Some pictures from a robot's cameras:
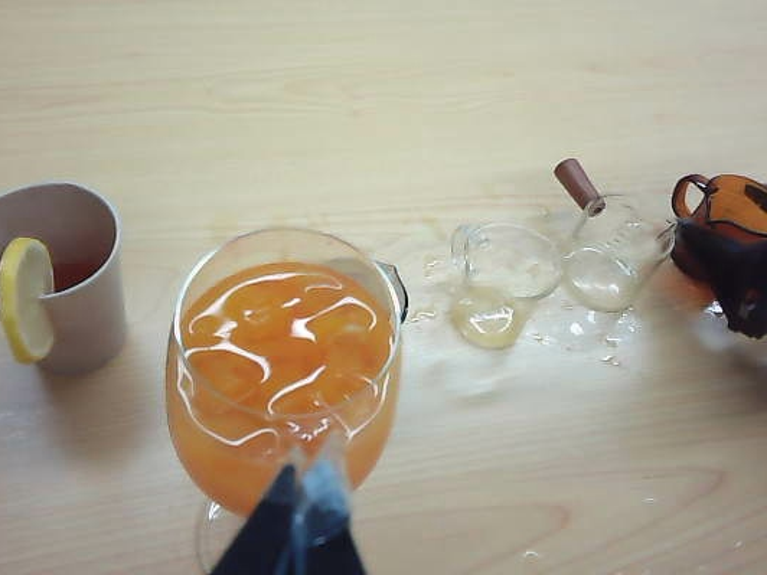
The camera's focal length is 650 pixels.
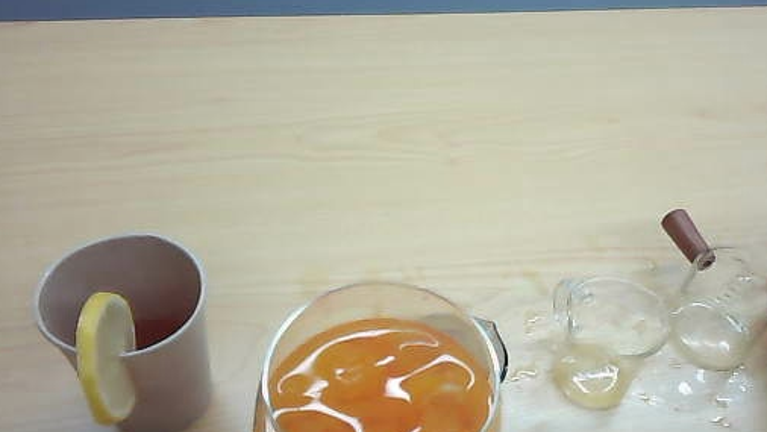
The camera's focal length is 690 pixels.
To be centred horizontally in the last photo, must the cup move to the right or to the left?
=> left
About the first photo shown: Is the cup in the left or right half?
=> right
